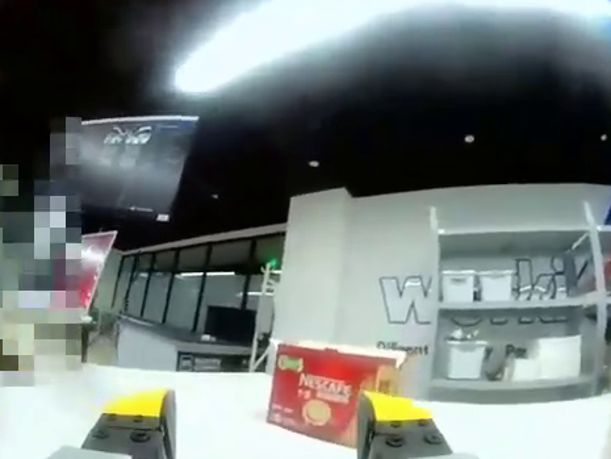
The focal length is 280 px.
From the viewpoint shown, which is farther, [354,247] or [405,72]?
[354,247]

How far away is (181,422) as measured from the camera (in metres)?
0.349

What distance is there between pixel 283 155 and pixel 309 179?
440 mm

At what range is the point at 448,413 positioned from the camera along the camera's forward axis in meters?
0.569

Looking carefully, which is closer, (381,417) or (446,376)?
(381,417)

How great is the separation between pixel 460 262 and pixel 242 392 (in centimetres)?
226.9

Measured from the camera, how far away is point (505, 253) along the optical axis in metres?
2.054

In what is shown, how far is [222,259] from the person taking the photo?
13.989 feet

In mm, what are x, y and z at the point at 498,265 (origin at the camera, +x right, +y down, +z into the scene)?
(1783, 252, 2074)

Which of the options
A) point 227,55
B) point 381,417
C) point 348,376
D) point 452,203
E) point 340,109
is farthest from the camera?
point 452,203

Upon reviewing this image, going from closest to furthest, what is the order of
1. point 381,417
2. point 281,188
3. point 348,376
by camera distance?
point 381,417
point 348,376
point 281,188

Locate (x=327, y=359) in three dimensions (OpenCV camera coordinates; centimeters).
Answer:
(4.4, 22.4, 44.4)

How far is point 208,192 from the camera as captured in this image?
10.858 feet

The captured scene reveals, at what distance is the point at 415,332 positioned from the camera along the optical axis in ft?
7.392

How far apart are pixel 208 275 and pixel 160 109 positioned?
290.3cm

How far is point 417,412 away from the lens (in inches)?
3.12

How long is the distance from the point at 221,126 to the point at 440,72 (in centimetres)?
185.4

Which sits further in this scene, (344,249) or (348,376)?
(344,249)

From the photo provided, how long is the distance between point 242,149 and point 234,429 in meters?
2.502

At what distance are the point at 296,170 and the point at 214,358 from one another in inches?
78.51

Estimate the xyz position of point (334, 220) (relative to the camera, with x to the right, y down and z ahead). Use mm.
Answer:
(304, -98, 2904)

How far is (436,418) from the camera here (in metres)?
0.521

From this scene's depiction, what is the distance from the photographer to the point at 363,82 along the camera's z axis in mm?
1778
